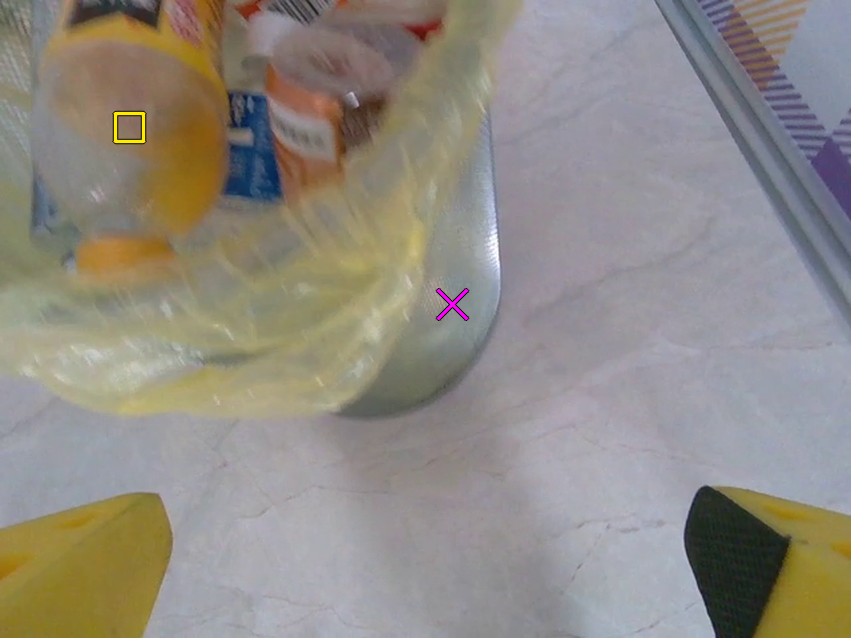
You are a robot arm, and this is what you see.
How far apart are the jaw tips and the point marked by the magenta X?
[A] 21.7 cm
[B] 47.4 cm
A
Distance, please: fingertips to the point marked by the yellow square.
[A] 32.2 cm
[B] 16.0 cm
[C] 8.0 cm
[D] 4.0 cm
B
